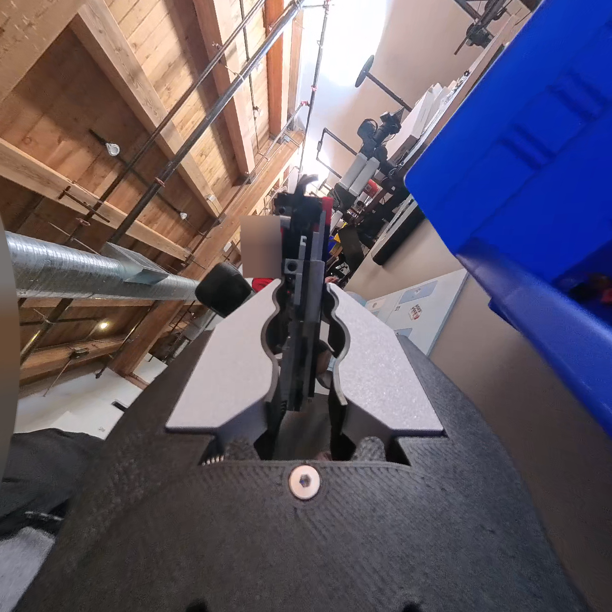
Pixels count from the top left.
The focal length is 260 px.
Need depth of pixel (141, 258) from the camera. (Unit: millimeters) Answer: 3362
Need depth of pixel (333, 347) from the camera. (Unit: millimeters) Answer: 108
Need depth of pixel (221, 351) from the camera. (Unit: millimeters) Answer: 86
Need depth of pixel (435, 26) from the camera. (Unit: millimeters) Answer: 3046
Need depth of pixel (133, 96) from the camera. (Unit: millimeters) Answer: 2419
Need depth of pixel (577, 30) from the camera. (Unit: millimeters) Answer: 106
